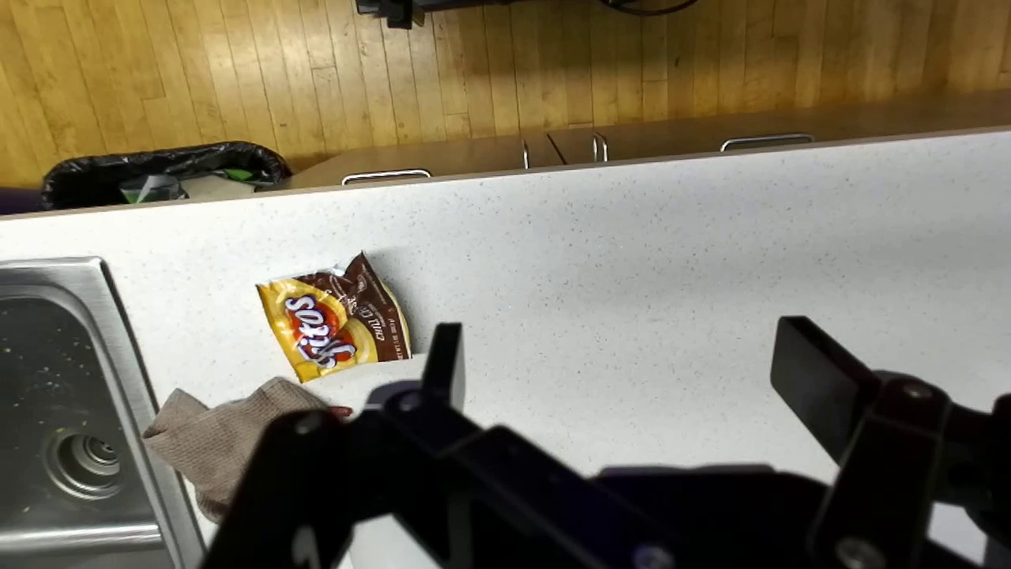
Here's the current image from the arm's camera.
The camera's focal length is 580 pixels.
> If the camera had to dodge the brown cloth located at (x=201, y=437), which way should it dodge, left or right?
Right
> If the wrist turned the camera away from the packet located at (x=335, y=317), would it be turning left or right?
Right
